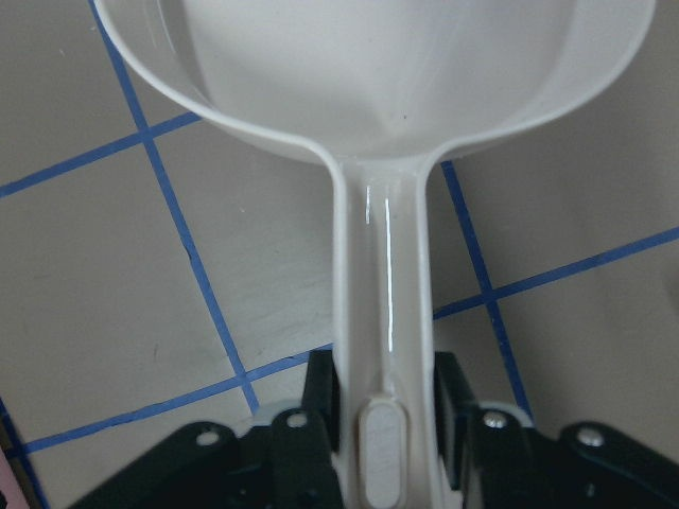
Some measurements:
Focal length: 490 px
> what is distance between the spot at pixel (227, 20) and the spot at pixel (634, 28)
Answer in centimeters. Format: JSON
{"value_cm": 15.9}
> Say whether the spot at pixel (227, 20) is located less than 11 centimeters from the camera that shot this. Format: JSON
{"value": false}
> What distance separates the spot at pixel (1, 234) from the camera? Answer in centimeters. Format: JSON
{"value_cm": 44.0}
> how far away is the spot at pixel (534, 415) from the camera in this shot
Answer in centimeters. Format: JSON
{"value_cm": 44.1}
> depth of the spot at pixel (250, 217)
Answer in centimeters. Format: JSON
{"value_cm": 43.0}
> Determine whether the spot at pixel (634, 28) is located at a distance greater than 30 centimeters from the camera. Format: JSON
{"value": false}
